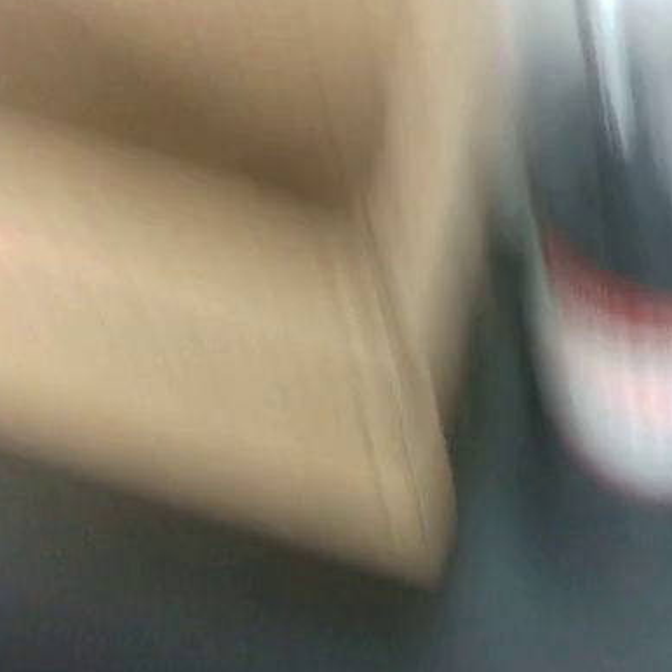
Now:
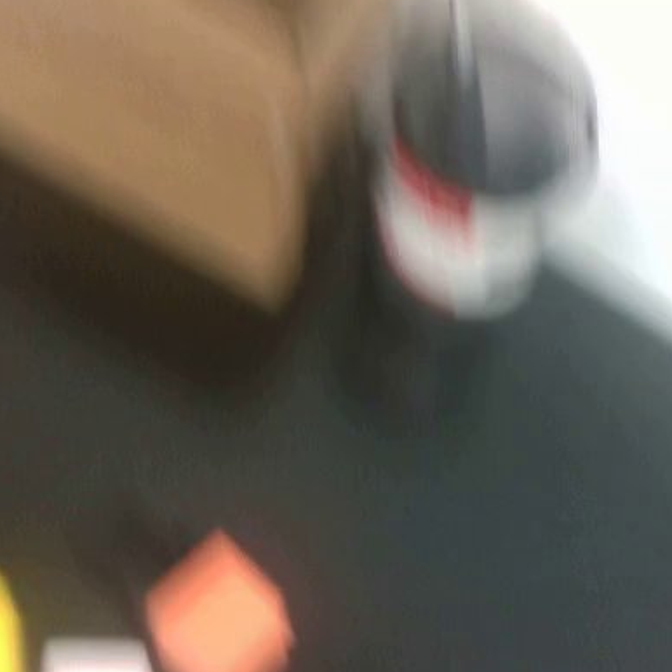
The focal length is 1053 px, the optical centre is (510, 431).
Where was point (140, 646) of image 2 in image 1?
out of view
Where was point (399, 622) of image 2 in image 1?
out of view
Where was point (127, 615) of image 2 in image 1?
out of view
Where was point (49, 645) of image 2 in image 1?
out of view
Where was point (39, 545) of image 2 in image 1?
out of view
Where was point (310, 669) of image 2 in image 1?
out of view
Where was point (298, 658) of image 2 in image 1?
out of view
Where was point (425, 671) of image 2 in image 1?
out of view
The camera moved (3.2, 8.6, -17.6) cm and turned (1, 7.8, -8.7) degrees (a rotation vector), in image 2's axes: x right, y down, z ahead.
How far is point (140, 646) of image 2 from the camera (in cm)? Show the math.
Same point in image 1: out of view, so can't triangulate
Depth ≈ 56.3 cm
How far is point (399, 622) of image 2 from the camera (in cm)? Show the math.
Same point in image 1: out of view, so can't triangulate
Depth ≈ 60.1 cm
